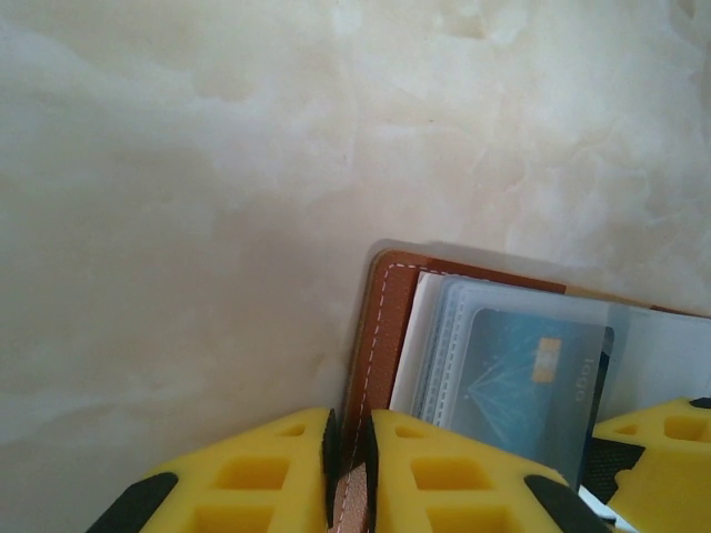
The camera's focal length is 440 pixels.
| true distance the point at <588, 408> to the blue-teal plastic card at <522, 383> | 0.029 m |
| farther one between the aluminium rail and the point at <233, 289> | not visible |
